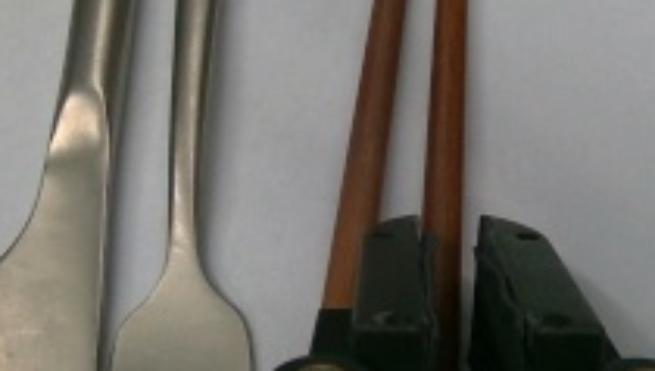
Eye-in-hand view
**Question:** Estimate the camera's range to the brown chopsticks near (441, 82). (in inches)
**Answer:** It's roughly 5.0 in from the lens.

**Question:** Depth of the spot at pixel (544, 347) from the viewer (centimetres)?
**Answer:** That's 6.7 cm.

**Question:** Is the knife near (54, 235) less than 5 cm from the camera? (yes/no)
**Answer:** no

